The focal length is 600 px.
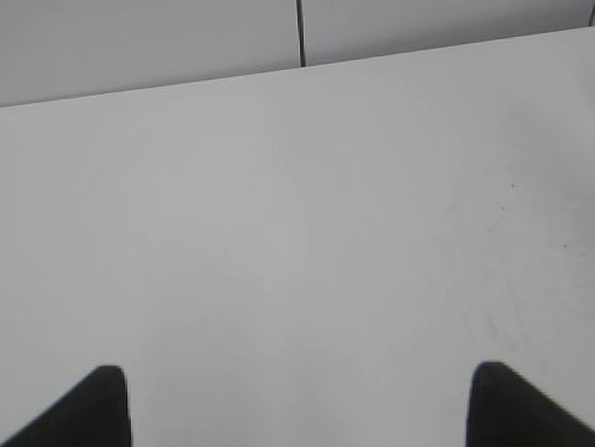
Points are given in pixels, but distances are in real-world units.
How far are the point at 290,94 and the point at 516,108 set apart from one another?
0.245 meters

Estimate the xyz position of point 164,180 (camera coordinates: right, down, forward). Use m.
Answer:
(-0.132, -0.042, 0.594)

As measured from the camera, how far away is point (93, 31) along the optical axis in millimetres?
676

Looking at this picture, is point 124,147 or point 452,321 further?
point 124,147

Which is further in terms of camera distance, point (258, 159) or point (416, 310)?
point (258, 159)

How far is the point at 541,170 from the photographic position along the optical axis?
0.573m

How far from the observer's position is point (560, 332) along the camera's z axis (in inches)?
17.43

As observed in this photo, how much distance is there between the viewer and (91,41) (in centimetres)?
68.3

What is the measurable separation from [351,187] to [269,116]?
0.492 feet

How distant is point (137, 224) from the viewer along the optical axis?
1.803ft

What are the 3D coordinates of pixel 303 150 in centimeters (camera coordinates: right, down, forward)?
(0.6, -7.5, 61.7)

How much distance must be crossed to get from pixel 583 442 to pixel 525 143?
1.832 ft

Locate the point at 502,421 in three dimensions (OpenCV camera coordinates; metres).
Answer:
(0.034, 0.033, 0.102)

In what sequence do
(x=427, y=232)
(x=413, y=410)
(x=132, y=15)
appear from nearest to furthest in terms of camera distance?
1. (x=413, y=410)
2. (x=427, y=232)
3. (x=132, y=15)

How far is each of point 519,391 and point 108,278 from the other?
44.6 centimetres

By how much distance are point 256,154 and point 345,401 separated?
11.45 inches

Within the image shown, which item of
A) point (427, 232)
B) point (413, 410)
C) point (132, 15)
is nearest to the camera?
point (413, 410)

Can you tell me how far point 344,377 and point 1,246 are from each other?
0.332m

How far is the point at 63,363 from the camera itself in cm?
44.6

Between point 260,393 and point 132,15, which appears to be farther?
point 132,15

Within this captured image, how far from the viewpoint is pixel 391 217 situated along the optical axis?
537mm

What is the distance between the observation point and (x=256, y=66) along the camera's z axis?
734mm

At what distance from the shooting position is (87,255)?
1.722 feet
